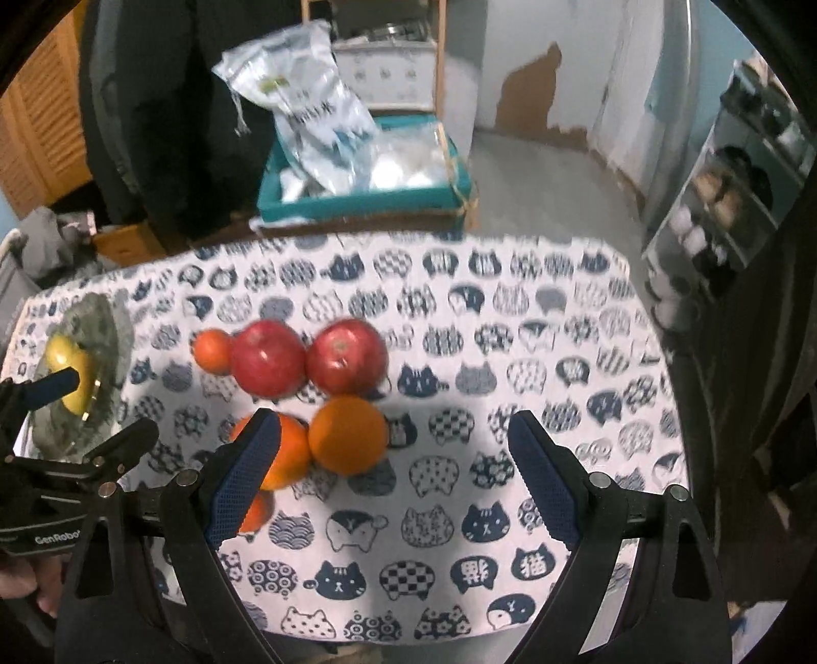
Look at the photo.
Q: Give your best guess for how wide the orange located at <347, 432> is. Give it in inches. Format: JSON
A: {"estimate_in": 2.3}
